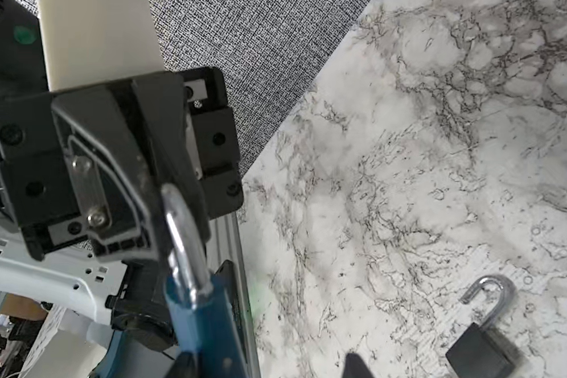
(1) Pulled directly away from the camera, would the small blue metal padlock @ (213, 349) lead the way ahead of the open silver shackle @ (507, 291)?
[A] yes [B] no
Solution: [B] no
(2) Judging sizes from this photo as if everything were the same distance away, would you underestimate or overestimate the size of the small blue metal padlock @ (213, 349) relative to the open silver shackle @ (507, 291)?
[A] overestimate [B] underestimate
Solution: [A] overestimate
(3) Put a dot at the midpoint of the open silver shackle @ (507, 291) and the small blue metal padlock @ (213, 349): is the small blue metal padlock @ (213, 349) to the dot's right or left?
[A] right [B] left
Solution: [B] left
